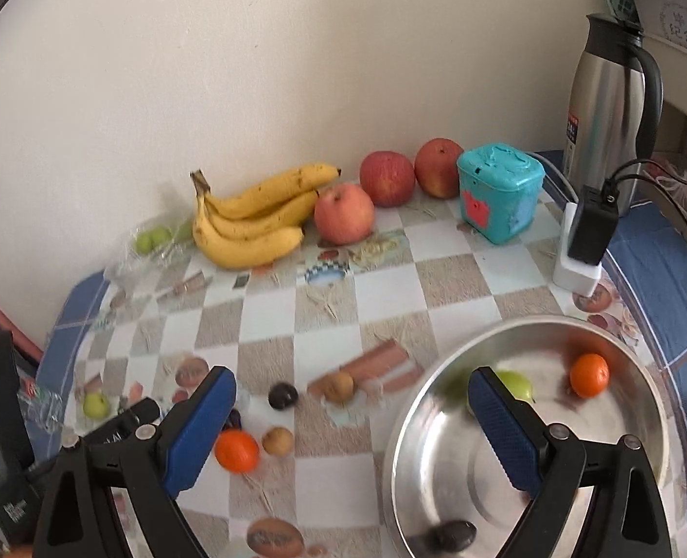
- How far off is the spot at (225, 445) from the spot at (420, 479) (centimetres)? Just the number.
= 15.5
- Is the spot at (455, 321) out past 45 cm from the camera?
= No
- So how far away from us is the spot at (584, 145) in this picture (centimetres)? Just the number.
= 26.0
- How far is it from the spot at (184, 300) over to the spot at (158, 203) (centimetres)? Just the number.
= 22.1
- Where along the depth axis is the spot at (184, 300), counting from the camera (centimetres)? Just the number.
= 37.6
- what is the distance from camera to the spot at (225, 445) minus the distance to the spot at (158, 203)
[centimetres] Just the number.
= -25.7
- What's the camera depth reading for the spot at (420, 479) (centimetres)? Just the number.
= 17.6
